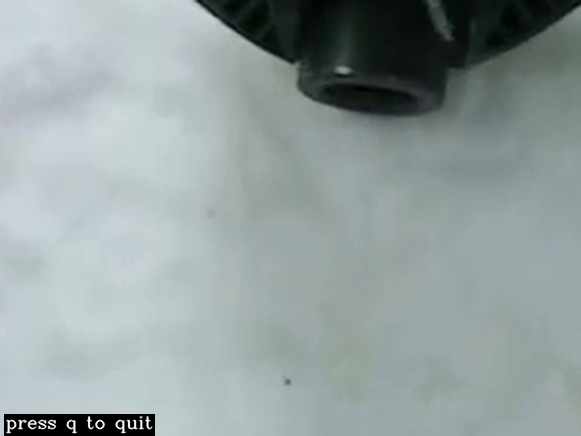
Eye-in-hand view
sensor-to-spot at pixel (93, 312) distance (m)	0.12
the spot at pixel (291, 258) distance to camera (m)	0.12
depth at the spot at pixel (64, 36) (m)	0.13
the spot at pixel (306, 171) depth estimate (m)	0.12
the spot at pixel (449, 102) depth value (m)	0.12
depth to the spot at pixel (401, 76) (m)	0.11
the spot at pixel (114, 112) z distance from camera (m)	0.12
